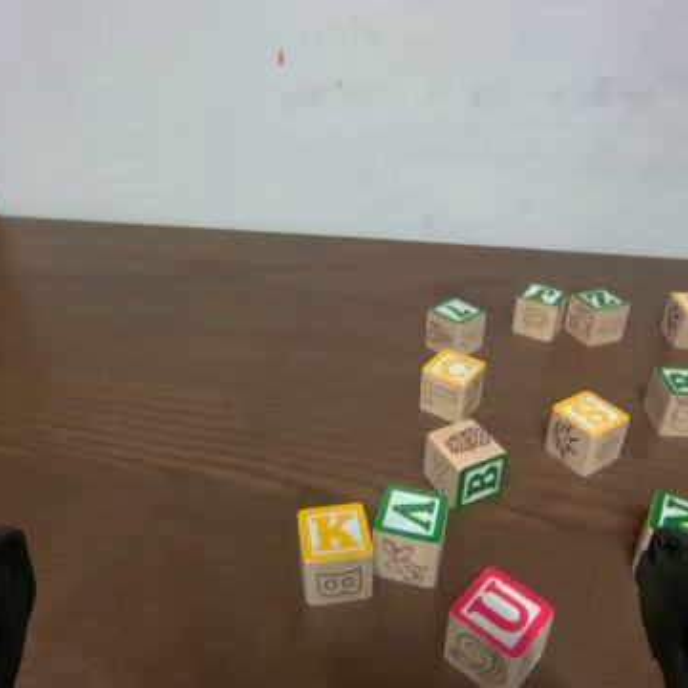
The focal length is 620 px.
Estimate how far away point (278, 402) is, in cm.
40.2
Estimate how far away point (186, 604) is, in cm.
27.7
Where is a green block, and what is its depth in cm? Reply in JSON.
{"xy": [413, 509], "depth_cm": 28.1}
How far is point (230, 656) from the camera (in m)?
0.255
